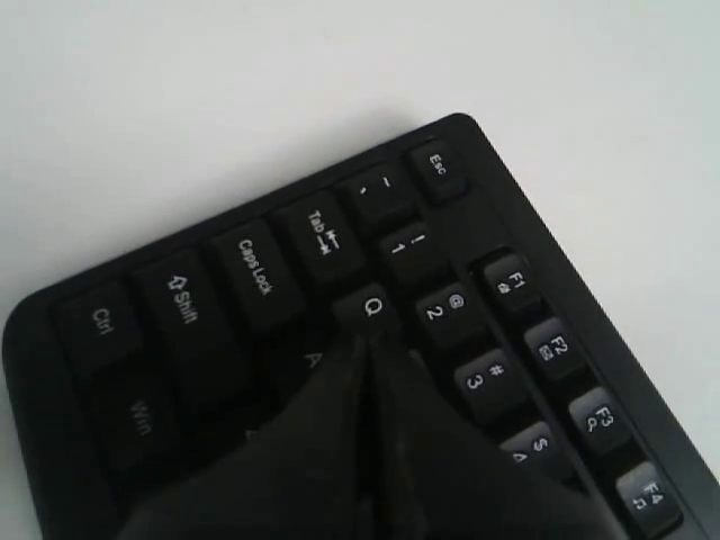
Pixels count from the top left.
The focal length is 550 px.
Measured from the fingertips, the keyboard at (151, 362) is 2 inches away.
